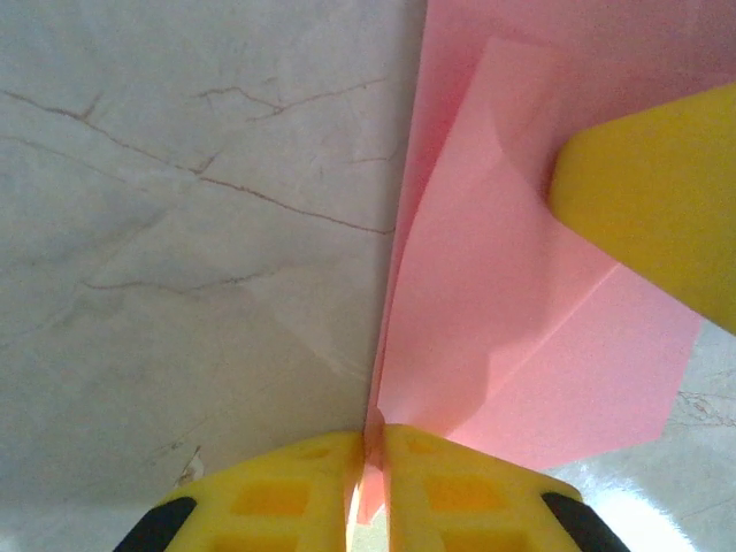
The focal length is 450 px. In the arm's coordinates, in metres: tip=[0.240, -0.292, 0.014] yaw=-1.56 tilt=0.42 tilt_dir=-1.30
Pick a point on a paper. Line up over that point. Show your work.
Paper: at (518, 334)
Where the gripper would land: (365, 448)
Error right in the picture ≈ 0.035 m
Error up in the picture ≈ 0.020 m
Picture right, in the arm's axes = (cos(yaw), sin(yaw)) = (cos(-1.56), sin(-1.56)) = (0.011, -1.000)
Picture up, in the arm's axes = (-sin(yaw), cos(yaw)) = (1.000, 0.011)
Move = error right × picture right + error up × picture up = 0.035 × (0.011, -1.000) + 0.020 × (1.000, 0.011) = (0.020, -0.035) m
Target = tip + move = (0.240, -0.292) + (0.020, -0.035) = (0.260, -0.327) m
Distance to move = √(0.020² + (-0.035)²) = 0.040 m
Lined up before the move (within 0.02 m)? 0.040 ≥ 0.02, so no
